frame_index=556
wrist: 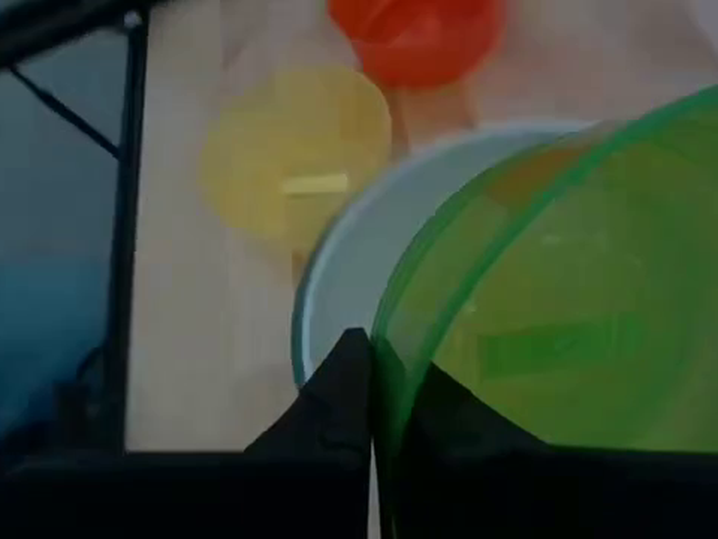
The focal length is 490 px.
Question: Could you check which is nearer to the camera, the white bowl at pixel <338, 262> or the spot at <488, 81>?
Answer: The white bowl at pixel <338, 262>.

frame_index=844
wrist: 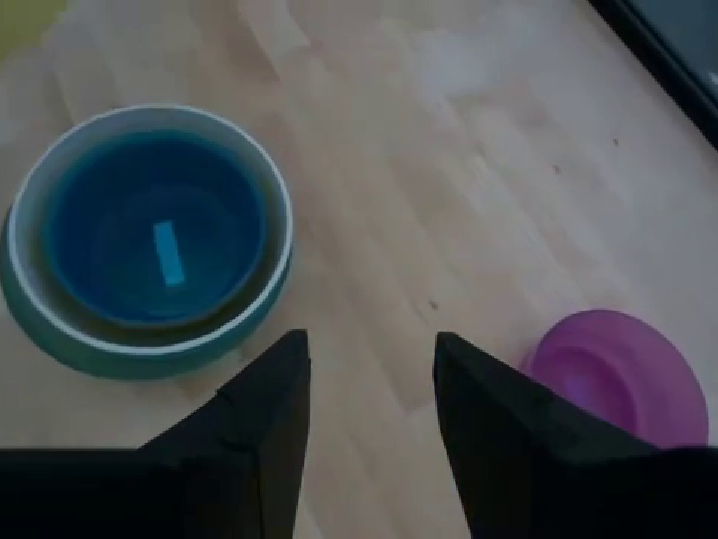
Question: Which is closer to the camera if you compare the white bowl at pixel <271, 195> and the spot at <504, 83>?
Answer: The white bowl at pixel <271, 195>.

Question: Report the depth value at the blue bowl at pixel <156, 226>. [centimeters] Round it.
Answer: 30 centimetres.

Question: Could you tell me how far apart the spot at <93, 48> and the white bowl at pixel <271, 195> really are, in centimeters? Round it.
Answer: 27 centimetres.

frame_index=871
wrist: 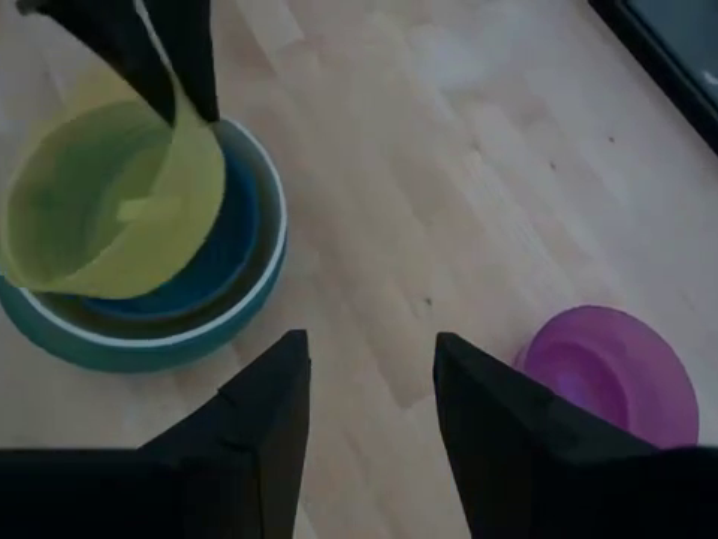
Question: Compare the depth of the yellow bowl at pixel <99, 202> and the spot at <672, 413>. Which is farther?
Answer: The spot at <672, 413>.

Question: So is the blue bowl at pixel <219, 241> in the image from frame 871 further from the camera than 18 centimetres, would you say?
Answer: Yes.

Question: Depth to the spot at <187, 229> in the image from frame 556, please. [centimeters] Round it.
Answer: 34 centimetres.

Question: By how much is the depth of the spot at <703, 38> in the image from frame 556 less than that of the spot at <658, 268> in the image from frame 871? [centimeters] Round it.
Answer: 13 centimetres.

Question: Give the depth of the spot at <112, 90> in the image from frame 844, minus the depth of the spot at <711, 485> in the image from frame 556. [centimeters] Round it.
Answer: 36 centimetres.

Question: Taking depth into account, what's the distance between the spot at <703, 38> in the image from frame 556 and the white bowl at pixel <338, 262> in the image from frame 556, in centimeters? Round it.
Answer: 27 centimetres.

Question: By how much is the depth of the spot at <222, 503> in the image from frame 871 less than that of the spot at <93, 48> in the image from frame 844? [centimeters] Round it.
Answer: 36 centimetres.

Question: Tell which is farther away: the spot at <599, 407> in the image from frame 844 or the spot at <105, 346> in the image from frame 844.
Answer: The spot at <599, 407> in the image from frame 844.

